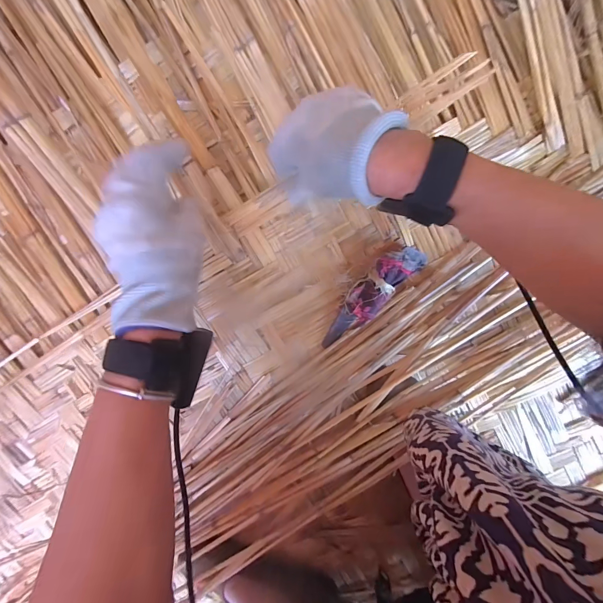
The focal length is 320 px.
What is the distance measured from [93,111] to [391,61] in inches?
12.44

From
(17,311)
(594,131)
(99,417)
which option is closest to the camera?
(99,417)

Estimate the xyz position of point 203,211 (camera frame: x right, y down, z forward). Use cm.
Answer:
(-10.1, -9.3, 33.0)

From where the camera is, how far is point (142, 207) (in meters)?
0.217

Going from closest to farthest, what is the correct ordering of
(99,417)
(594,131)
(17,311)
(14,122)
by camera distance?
(99,417), (14,122), (594,131), (17,311)

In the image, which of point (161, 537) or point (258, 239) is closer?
point (161, 537)

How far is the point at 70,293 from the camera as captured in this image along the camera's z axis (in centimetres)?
36.5

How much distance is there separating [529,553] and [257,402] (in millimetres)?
320

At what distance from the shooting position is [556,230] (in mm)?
195

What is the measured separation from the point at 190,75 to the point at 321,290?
26.3 cm

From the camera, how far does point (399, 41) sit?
1.064 ft

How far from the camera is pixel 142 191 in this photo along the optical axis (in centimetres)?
21.8

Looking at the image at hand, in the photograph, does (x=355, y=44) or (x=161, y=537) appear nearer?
(x=161, y=537)

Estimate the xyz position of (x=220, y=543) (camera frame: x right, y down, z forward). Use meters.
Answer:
(-0.101, 0.302, 0.397)

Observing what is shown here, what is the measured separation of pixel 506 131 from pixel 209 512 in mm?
558

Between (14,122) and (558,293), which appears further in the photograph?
(14,122)

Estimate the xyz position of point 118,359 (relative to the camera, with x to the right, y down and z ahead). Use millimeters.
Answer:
(-126, 40, 219)

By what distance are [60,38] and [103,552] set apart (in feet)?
1.511

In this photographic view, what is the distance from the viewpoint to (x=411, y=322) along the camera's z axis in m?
0.365

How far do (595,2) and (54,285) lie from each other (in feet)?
2.024

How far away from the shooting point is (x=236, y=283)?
1.175 feet

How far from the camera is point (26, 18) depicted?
32.0 centimetres

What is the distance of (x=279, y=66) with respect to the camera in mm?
327
